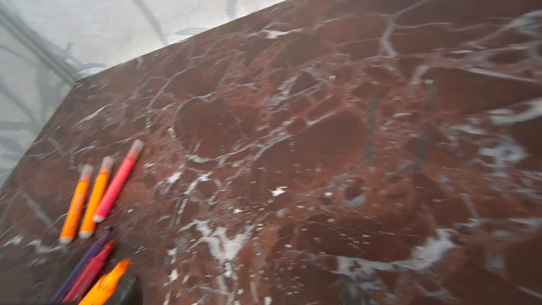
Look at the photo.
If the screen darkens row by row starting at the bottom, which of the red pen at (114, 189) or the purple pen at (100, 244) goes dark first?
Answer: the purple pen
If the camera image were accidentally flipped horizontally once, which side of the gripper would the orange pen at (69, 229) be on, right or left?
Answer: right
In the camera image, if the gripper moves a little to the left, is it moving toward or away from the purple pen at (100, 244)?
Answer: toward
